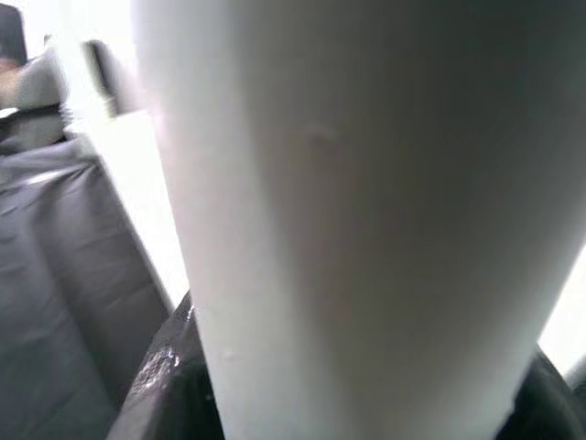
Question: Compute the depth of the white leg seen at (367, 221) in camera coordinates. [centimeters] Roughly is fine.
Answer: The scene depth at the white leg seen at (367, 221) is 5 centimetres.

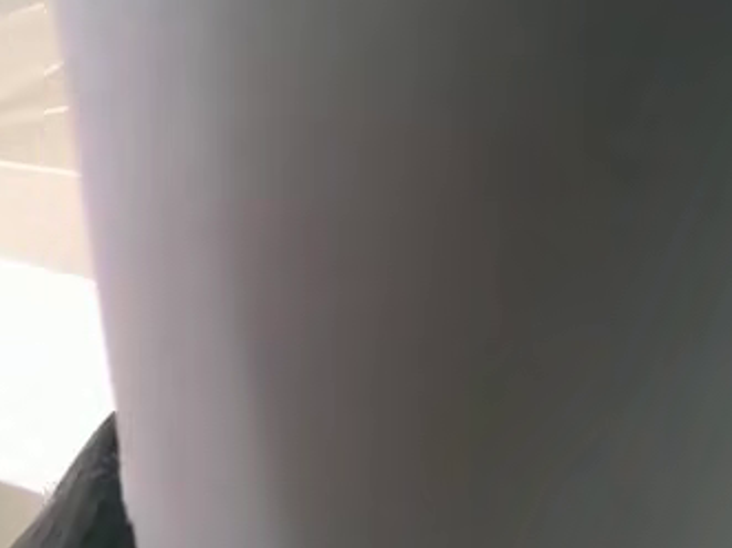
Question: Compute the depth of the leg seen at (505, 330) in camera coordinates. [centimeters] Roughly is fine.
Answer: The scene depth at the leg seen at (505, 330) is 5 centimetres.

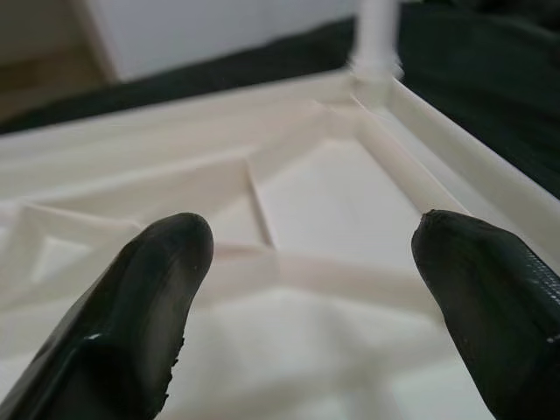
Question: Compute the depth of the spot at (365, 117) in camera coordinates. [centimeters] Roughly is fine.
Answer: The scene depth at the spot at (365, 117) is 31 centimetres.

